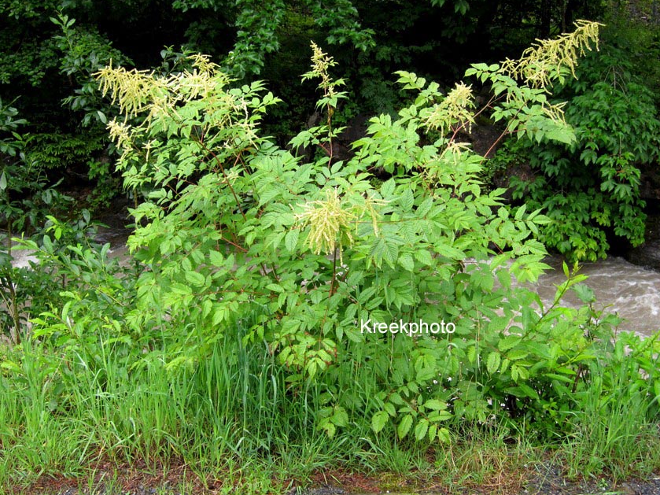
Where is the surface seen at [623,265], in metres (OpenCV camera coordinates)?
(4.02, 0.25, 8.89)

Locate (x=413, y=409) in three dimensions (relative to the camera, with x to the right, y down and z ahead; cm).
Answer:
(35, 69, 276)

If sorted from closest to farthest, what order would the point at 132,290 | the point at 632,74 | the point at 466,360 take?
the point at 466,360 → the point at 132,290 → the point at 632,74

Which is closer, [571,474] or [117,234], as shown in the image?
[571,474]

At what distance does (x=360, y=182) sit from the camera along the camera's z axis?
8.26 feet

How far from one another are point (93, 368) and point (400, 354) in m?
1.54

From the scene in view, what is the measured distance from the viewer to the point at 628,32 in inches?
466

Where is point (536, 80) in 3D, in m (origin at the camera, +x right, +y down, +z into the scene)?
(1.03, -0.83, 3.22)

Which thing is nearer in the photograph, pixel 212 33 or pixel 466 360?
pixel 466 360

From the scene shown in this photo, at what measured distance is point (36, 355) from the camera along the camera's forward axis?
10.8 feet

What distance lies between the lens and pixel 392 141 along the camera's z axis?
2964mm

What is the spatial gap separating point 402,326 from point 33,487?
165cm

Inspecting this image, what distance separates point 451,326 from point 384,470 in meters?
0.68

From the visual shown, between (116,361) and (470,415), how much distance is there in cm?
164

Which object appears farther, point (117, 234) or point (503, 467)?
point (117, 234)

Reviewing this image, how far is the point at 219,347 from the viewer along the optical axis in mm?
2936

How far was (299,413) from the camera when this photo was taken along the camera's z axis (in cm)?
288

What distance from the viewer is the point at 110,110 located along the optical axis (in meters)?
5.09

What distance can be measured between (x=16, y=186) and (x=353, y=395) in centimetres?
302

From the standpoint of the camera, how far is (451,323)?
284cm

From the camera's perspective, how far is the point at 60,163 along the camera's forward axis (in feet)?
33.6

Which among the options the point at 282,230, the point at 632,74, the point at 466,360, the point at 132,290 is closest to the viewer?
the point at 282,230

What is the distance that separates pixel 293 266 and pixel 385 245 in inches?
24.3
